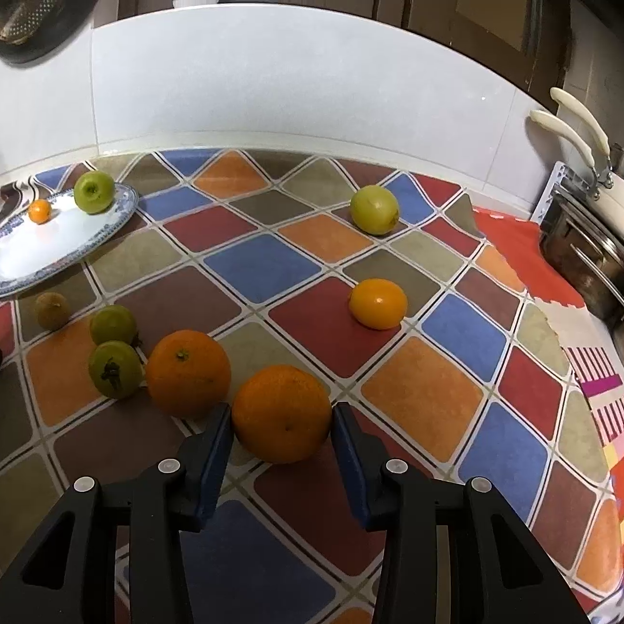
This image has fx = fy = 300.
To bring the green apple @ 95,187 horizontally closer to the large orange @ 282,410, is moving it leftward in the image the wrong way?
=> yes
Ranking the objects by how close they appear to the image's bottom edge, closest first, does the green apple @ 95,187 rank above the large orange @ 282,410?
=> no
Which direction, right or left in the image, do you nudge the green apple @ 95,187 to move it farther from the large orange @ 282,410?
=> left
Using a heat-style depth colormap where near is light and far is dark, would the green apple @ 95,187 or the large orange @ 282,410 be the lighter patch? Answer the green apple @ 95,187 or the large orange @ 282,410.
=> the large orange
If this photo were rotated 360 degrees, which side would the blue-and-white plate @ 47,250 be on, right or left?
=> left
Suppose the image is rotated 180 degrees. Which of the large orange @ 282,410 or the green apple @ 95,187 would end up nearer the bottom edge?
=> the green apple
